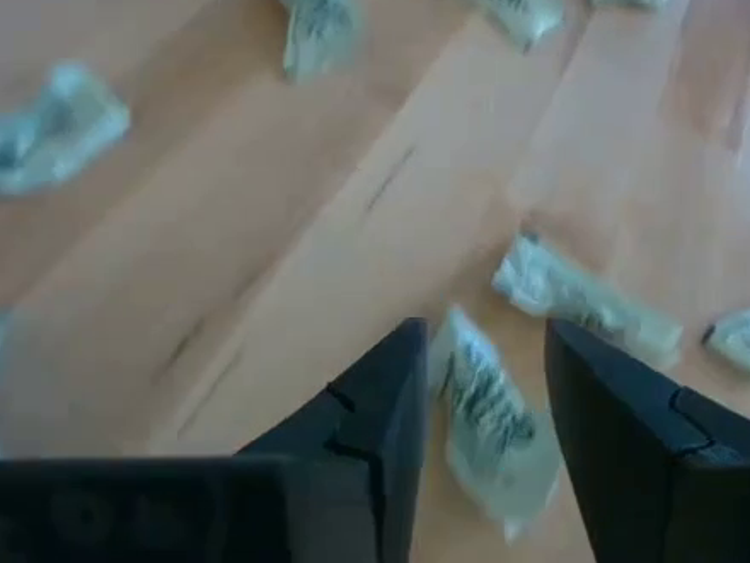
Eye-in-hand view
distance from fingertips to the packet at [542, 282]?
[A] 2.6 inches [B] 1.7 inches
A

